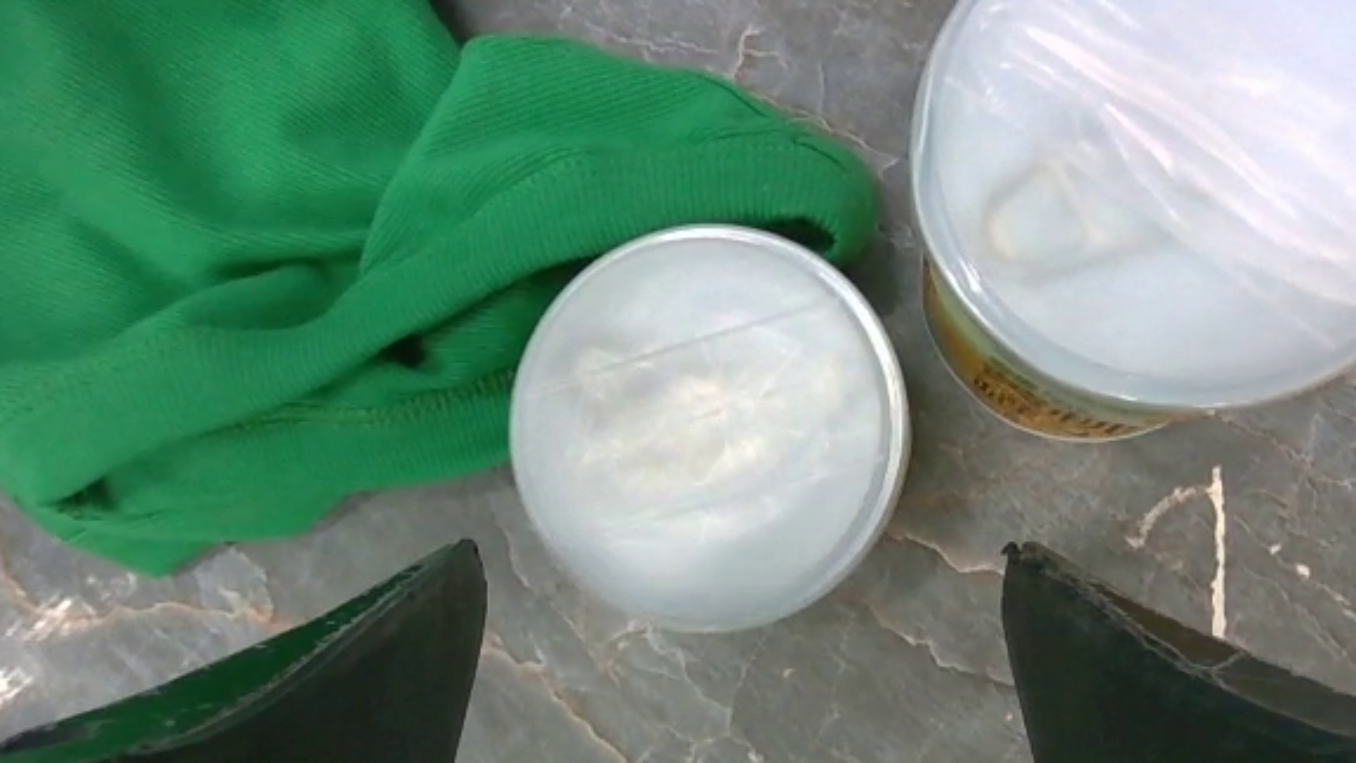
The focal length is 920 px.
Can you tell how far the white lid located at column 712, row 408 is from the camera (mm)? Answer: Roughly 151 mm
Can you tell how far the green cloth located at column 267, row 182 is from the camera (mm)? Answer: Roughly 210 mm
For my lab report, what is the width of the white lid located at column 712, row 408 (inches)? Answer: Roughly 3 in
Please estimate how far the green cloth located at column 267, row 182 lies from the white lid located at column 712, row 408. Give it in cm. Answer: Roughly 13 cm
